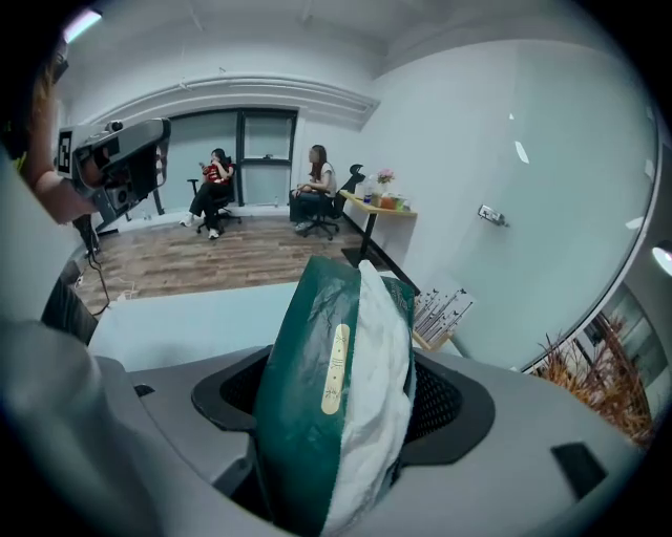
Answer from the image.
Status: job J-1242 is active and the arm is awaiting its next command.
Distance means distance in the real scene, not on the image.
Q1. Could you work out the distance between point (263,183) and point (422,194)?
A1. 2.53 metres

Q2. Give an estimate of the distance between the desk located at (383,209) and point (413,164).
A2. 0.68 metres

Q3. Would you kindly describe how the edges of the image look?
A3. The corners are dark and the view is curved, as if taken through a fisheye lens.

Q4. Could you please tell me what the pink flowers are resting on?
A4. The pink flowers are on the small wooden-topped table against the wall.

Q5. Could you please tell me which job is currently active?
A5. The active job is J-1242.

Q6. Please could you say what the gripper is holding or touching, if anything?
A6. The gripper appears to be holding a dark green plastic packet with white, soft-looking material along one side.

